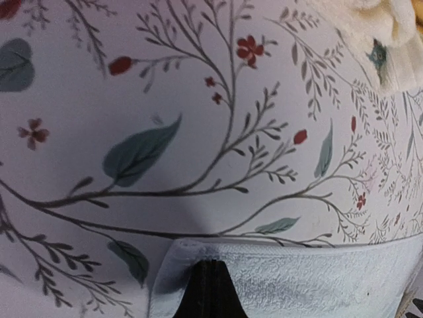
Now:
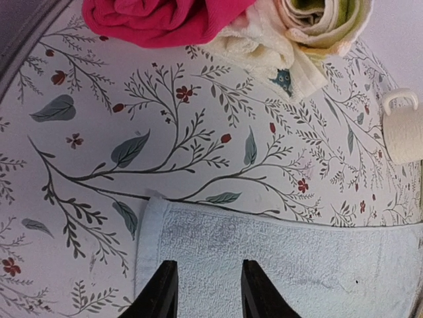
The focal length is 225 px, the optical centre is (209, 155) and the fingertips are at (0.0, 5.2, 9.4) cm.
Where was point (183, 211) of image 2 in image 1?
[221, 255]
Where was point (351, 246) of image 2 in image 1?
[376, 262]
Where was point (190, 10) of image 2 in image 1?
out of view
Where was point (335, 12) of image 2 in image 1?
out of view
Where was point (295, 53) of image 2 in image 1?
[414, 33]
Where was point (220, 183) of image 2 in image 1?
[279, 205]
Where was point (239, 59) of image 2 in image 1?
[339, 12]
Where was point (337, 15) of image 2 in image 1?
out of view
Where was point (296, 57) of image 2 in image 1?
[411, 39]
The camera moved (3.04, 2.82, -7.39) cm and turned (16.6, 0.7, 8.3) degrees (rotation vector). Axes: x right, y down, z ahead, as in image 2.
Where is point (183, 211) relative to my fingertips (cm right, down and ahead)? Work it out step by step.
In image 1: (221, 255)
Lens distortion: small
Without the rotation = (221, 255) rotated by (-16.6, -0.7, -8.3) degrees = (243, 344)
Parallax in y = 344 - 211 = 133 px
Pixels from centre = 344 - 155 = 189 px
Depth = (focal length * move down - pixels from centre * move ahead) / parallax = (225 * 2.82 - 189 * (-7.39)) / 133 = (634.5 - (-1396.71)) / 133 = 2031.21 / 133 = 15.3 cm
Right of the camera = (x - centre x) * depth / focal length = (183 - 209) * 15.3 / 225 = -1.8 cm
Down from the camera = (y - centre y) * depth / focal length = (211 - 155) * 15.3 / 225 = 3.8 cm
From the fingertips = (right, down, depth) - fingertips = (-1.8, 3.8, 15.3) - (0.0, 5.2, 9.4) = (-1.8, -1.4, 5.9) cm
Between the fingers? no
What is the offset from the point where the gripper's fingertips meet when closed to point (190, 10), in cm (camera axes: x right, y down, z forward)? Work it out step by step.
In image 1: out of view, so can't triangulate
Estimated depth ≈ 14.1 cm
Right of the camera ≈ -1.4 cm
Down from the camera ≈ -10.6 cm
From the fingertips = (right, down, depth) - fingertips = (-1.4, -10.6, 14.1) - (0.0, 5.2, 9.4) = (-1.4, -15.8, 4.7) cm
Between the fingers? no
